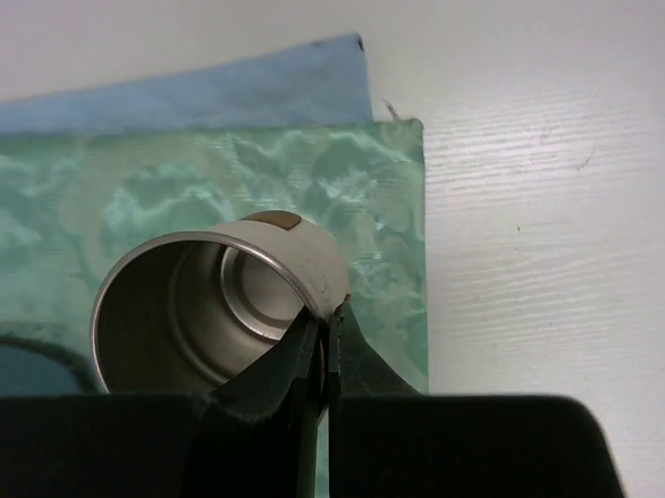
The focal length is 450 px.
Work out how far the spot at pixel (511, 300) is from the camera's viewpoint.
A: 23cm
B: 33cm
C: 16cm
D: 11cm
A: 23cm
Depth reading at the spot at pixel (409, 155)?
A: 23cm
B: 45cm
A: 23cm
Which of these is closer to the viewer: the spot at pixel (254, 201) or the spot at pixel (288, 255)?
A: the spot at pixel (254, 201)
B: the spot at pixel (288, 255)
B: the spot at pixel (288, 255)
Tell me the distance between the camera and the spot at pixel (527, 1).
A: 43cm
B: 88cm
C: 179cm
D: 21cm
D: 21cm
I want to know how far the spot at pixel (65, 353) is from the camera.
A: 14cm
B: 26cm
B: 26cm
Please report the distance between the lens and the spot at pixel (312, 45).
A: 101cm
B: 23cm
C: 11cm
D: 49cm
B: 23cm
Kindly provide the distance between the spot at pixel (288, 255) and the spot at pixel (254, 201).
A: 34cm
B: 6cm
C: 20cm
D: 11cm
D: 11cm
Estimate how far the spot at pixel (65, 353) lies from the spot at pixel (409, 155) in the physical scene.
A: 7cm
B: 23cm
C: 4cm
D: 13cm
B: 23cm
